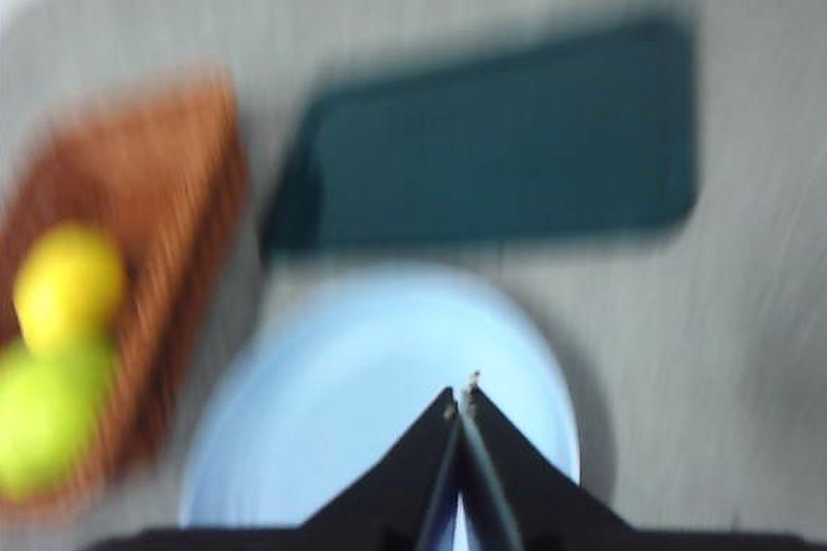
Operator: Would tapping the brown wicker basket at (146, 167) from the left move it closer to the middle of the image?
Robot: Yes
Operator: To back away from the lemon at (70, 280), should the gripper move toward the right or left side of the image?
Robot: Right
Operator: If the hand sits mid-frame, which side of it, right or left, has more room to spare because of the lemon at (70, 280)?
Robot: Right
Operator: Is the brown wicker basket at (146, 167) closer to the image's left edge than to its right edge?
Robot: Yes
